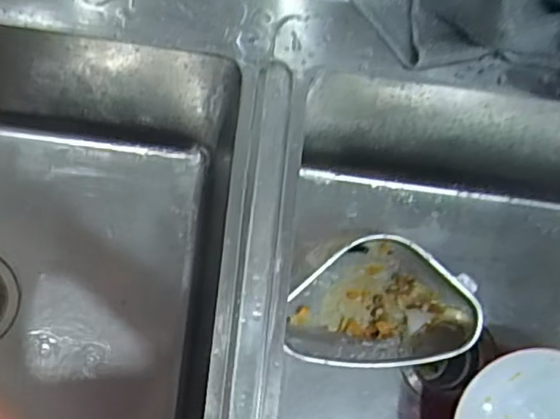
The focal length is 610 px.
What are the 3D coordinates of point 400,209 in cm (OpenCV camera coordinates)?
(13.4, 0.1, 74.6)

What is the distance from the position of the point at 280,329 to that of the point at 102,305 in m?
0.29

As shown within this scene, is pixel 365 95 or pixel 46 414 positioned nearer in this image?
pixel 365 95

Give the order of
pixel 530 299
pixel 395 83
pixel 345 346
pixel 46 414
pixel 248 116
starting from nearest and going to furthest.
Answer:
pixel 248 116, pixel 395 83, pixel 46 414, pixel 345 346, pixel 530 299

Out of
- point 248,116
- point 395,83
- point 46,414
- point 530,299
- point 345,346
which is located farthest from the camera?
point 530,299

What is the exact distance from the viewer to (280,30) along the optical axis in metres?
0.49

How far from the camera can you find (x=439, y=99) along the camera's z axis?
0.54m

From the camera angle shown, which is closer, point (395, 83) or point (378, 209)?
point (395, 83)

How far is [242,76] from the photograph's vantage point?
47.1cm

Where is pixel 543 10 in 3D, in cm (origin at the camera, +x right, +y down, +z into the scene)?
(18.5, -14.3, 49.1)

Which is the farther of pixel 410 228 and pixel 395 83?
pixel 410 228

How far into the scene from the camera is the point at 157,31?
0.46 metres

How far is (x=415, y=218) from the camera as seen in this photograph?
2.459ft

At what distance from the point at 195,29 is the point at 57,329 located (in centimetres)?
36.4

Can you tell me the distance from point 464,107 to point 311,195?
211 mm

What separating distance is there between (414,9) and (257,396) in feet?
1.05

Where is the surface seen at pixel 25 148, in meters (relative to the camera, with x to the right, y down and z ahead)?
(-0.295, -0.071, 0.669)

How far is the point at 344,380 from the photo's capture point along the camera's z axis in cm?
69.9

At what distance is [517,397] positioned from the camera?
27.91 inches

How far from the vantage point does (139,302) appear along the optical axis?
65.6 centimetres

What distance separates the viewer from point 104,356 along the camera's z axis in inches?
24.95

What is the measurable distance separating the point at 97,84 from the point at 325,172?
296 mm

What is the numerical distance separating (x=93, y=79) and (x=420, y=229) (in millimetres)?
413
